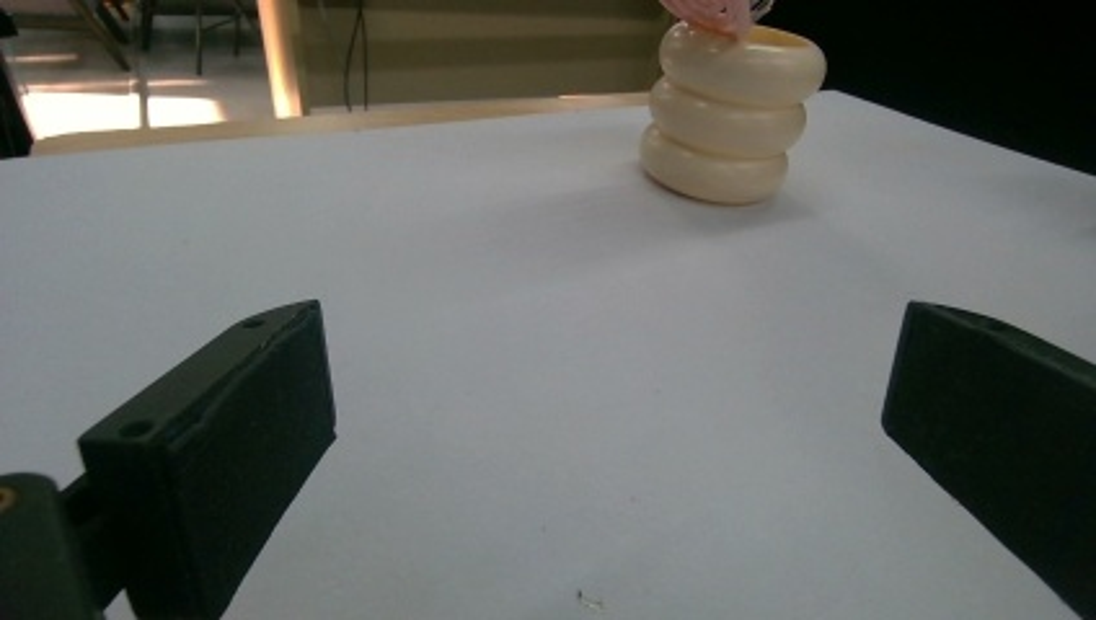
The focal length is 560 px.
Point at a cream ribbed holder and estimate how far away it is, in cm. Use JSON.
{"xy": [732, 89], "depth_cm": 33.0}
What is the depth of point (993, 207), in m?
0.431
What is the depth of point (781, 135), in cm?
34.9
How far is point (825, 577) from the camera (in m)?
0.167
